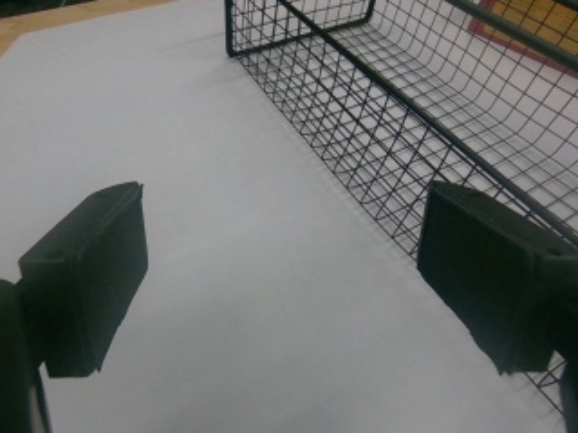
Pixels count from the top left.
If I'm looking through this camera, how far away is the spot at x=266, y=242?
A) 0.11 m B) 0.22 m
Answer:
B) 0.22 m
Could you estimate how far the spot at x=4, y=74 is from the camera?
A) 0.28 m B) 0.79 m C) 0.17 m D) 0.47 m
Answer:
A) 0.28 m
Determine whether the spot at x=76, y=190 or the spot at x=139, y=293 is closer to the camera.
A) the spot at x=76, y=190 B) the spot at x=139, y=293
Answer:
B) the spot at x=139, y=293
